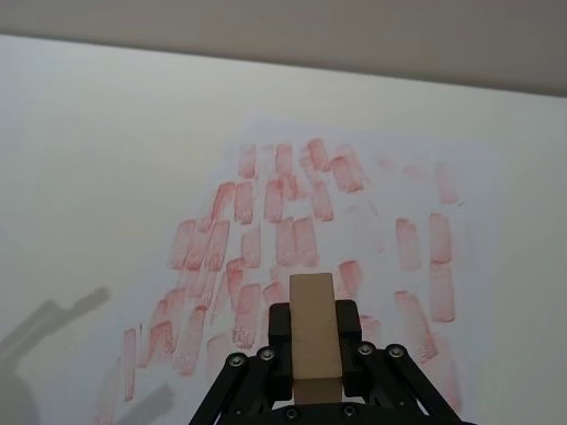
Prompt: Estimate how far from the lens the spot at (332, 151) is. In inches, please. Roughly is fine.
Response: 13 inches

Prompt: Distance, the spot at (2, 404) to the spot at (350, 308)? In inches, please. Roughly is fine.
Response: 8 inches

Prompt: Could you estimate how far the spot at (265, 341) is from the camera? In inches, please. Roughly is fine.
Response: 9 inches

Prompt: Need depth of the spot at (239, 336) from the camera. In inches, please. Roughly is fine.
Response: 10 inches

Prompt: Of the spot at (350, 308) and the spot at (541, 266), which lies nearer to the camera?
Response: the spot at (350, 308)

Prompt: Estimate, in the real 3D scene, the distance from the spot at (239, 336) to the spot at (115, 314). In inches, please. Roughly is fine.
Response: 3 inches

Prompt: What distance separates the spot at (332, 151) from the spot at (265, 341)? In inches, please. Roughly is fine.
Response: 6 inches

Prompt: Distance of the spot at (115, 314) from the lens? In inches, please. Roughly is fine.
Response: 10 inches

